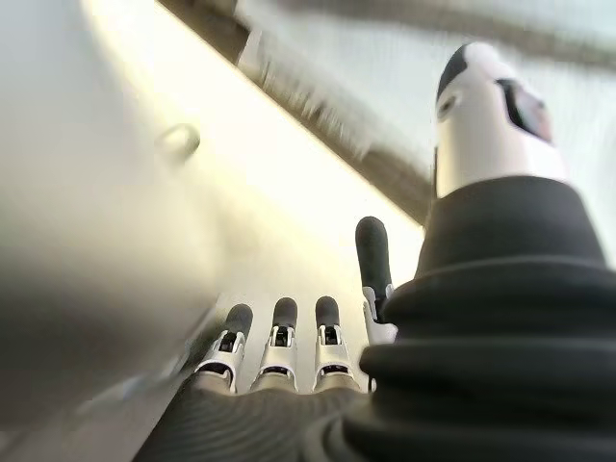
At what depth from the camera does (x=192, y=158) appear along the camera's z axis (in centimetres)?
58.2

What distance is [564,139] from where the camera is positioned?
338mm

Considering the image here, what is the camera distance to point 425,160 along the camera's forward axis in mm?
386

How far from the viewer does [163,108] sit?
580mm

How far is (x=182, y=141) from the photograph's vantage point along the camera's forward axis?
0.578 meters

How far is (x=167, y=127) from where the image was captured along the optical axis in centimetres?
58.1

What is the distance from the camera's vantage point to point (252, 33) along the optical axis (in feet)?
1.262
